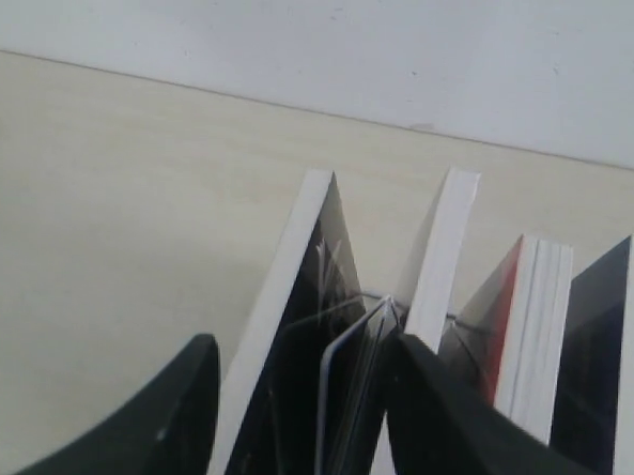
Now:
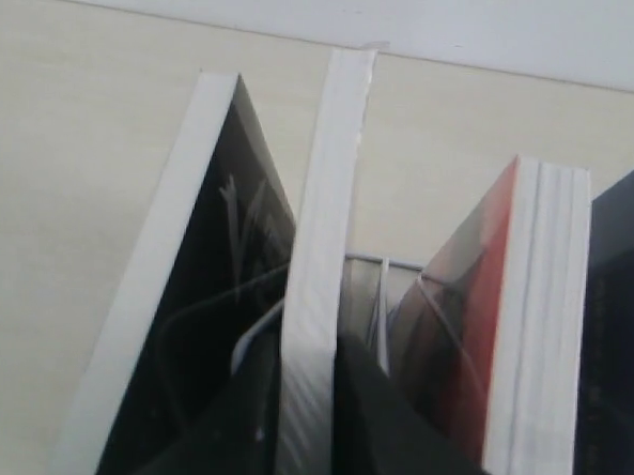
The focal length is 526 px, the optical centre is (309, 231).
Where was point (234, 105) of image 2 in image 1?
[329, 190]
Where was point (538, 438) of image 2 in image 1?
[527, 419]
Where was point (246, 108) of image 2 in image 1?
[335, 193]
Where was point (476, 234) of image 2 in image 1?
[495, 288]
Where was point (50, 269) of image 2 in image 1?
[142, 300]
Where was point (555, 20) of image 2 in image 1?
[576, 114]
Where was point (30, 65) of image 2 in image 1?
[133, 132]
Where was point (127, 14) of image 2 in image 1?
[214, 93]
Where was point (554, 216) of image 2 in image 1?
[545, 277]
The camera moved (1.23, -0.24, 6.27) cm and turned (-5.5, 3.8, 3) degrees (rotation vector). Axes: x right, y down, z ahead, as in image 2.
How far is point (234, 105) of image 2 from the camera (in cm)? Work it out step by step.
Match in image 1: (329, 190)
Lens distortion: small
Corrected for the turn = (329, 190) rotated by (5.5, -3.8, -3) degrees = (291, 139)
Disparity in x = 291 - 234 = 57 px
Pixels from centre = 291 - 309 = -18 px
Depth = (focal length · move right - pixels from centre · move ahead) / disparity = (526 · 1.23 - (-18) · 6.27) / 57 = (646.98 - (-112.86)) / 57 = 759.84 / 57 = 13.3 cm
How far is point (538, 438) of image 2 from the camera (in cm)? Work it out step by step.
Match in image 1: (527, 419)
Lens distortion: small
Corrected for the turn = (527, 419) rotated by (5.5, -3.8, -3) degrees = (490, 350)
Disparity in y = 350 - 438 = -88 px
Pixels from centre = 350 - 231 = 119 px
Depth = (focal length · move down - pixels from centre · move ahead) / disparity = (526 · (-0.24) - 119 · 6.27) / (-88) = (-126.24 - 746.13) / (-88) = -872.37 / (-88) = 9.9 cm
